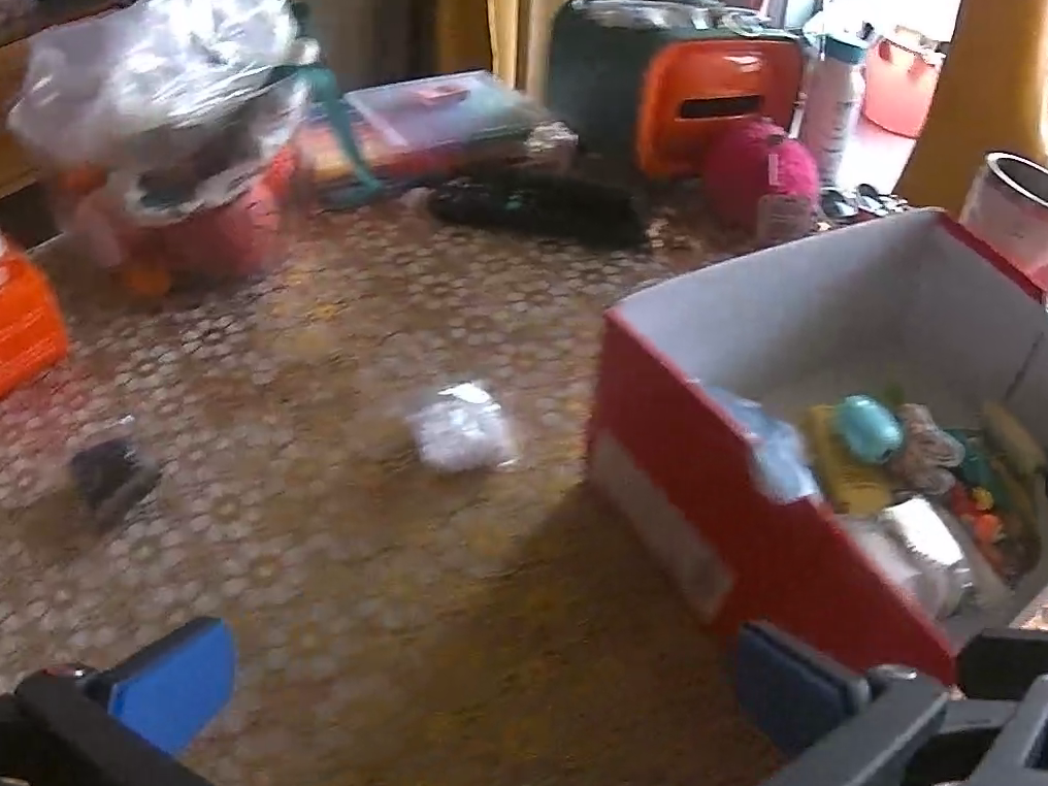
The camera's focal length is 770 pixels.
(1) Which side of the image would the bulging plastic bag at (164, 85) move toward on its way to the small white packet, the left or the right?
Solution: right
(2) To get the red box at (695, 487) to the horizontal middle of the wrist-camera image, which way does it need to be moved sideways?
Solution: left
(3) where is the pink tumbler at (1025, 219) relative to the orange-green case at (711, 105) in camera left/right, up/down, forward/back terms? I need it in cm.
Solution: right by 17.5 centimetres, down by 12.8 centimetres and back by 16.5 centimetres
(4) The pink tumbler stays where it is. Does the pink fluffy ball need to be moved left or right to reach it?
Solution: right
